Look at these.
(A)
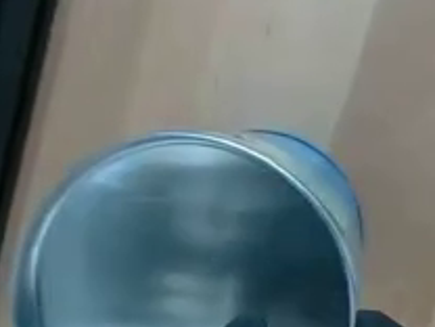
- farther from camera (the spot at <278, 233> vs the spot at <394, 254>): The spot at <394, 254>
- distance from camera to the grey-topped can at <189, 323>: 0.134 metres
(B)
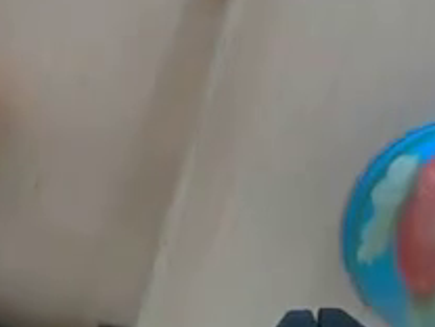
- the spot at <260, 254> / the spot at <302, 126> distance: 0.039 metres
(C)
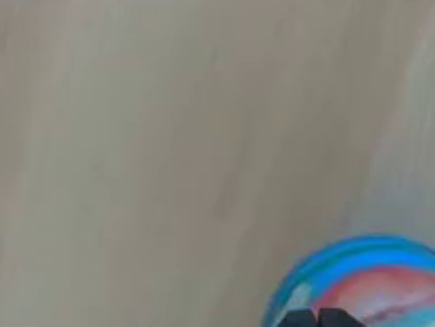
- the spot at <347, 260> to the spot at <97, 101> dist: 0.082 metres
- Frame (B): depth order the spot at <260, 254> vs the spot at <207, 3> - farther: The spot at <207, 3>
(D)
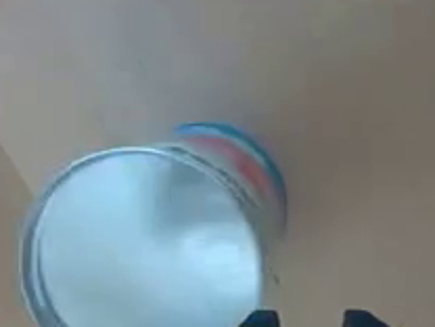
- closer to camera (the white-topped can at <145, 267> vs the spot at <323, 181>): The white-topped can at <145, 267>
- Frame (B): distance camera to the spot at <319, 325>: 0.096 metres
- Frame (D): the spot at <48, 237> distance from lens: 0.186 metres
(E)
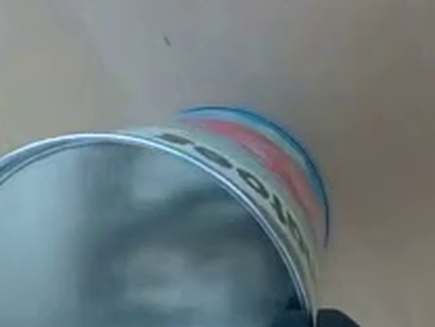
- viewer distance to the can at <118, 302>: 0.127 metres
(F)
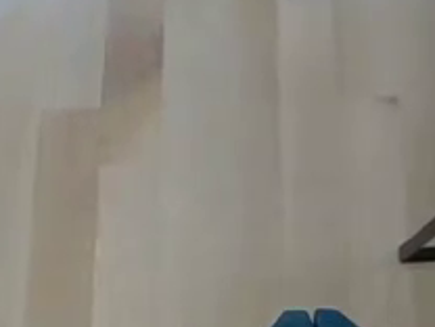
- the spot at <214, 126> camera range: 0.536 metres
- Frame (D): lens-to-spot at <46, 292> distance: 0.187 metres
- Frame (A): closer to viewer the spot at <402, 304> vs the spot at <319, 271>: The spot at <319, 271>
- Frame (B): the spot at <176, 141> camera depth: 0.339 metres
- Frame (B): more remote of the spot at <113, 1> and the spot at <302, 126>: The spot at <113, 1>
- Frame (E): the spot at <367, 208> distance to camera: 0.196 metres
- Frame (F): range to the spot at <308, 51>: 0.557 metres
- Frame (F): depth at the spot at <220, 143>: 0.531 metres
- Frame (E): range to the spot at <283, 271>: 0.123 metres
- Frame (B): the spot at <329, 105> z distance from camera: 0.191 metres
